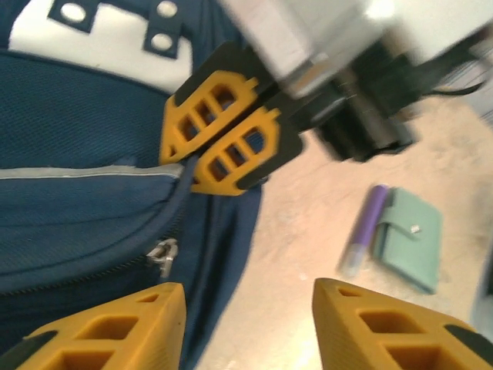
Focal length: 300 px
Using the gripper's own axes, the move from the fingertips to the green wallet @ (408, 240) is 18.2 cm right, 13.2 cm down and 20.2 cm forward.
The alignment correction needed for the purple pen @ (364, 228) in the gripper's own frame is 13.0 cm right and 11.5 cm down.
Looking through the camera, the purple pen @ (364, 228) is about 32.6 cm away.
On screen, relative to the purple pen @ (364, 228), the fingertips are lower.
